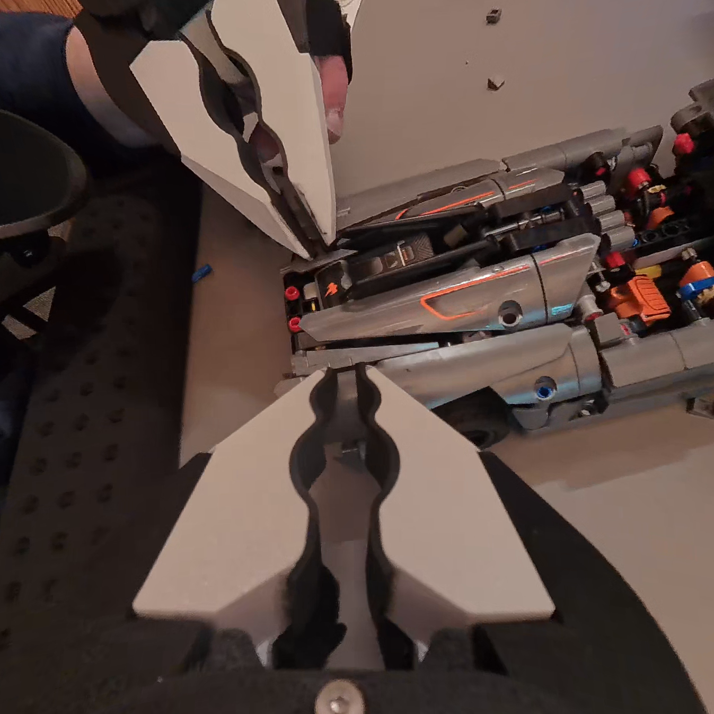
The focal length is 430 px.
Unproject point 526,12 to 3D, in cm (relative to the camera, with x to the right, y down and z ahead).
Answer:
(12.0, -23.9, 34.6)

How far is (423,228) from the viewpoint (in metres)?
0.174

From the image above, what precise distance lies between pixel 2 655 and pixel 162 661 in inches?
8.31

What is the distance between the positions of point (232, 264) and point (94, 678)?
27.0 cm

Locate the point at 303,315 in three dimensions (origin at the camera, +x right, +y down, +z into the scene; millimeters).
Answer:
(-21, -14, 166)

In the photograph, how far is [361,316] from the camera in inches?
6.24

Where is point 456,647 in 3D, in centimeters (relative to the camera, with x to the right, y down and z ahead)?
(1.4, 4.0, 5.4)

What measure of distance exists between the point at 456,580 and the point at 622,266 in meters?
0.157

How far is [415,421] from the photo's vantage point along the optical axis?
104 millimetres

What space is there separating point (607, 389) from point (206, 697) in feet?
0.516

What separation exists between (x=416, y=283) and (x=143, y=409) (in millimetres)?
165

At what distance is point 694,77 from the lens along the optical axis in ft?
0.915

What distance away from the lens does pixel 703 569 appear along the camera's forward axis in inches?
6.18

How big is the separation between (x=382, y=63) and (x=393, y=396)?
0.336 m

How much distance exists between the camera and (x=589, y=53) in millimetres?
310

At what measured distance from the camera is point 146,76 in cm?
18.3

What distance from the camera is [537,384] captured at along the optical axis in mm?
158

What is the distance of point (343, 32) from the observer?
0.702ft
